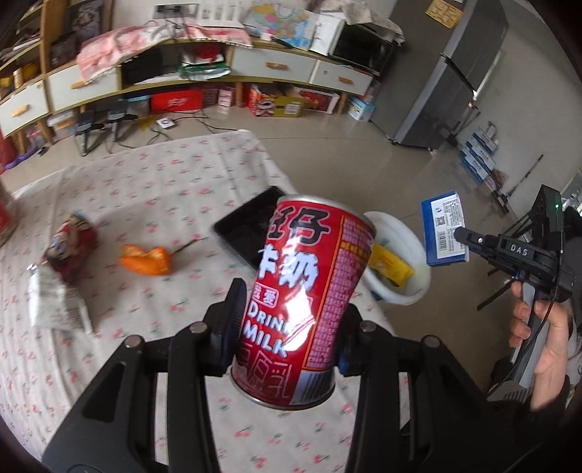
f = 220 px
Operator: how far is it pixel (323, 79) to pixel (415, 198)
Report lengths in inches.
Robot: ~34.9 inches
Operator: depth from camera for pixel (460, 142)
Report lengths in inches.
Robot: ~95.7 inches
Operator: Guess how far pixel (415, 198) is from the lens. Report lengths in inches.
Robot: ~43.1 inches
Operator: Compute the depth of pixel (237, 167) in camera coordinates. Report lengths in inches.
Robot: ~13.7 inches
